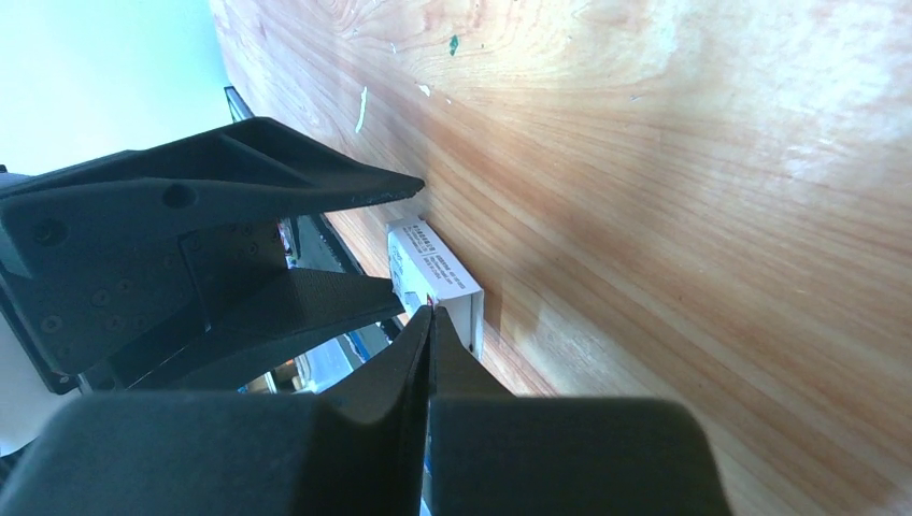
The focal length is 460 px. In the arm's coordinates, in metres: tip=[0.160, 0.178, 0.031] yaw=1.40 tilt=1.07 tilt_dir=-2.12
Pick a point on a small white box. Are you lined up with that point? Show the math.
Small white box: at (431, 280)
Spot straight below the gripper: (476, 300)
Error right in the picture ≈ -0.012 m
Error up in the picture ≈ 0.004 m
Picture right, in the arm's axes = (cos(yaw), sin(yaw)) = (cos(1.40), sin(1.40)) = (0.170, 0.985)
Picture up, in the arm's axes = (-sin(yaw), cos(yaw)) = (-0.985, 0.170)
Move = error right * picture right + error up * picture up = -0.012 * (0.170, 0.985) + 0.004 * (-0.985, 0.170) = (-0.006, -0.011) m
Target = tip + move = (0.160, 0.178) + (-0.006, -0.011) = (0.154, 0.167) m
Length of the move = sqrt((-0.006)^2 + (-0.011)^2) = 0.013 m
Lined up (within 0.02 m)? 0.013 < 0.02, so yes
